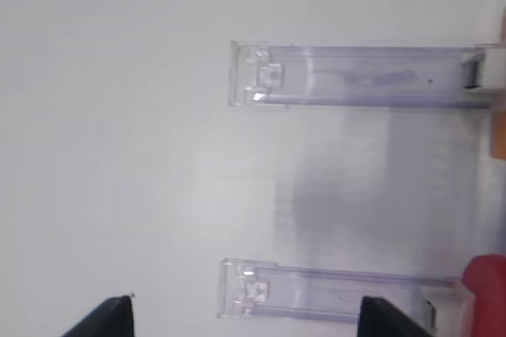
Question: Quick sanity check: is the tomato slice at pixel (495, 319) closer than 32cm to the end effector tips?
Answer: yes

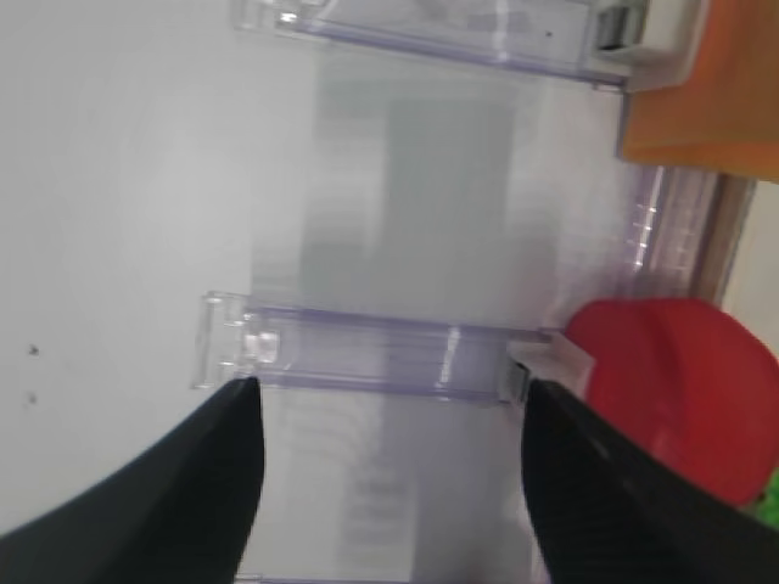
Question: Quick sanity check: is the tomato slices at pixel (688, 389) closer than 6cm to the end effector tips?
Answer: no

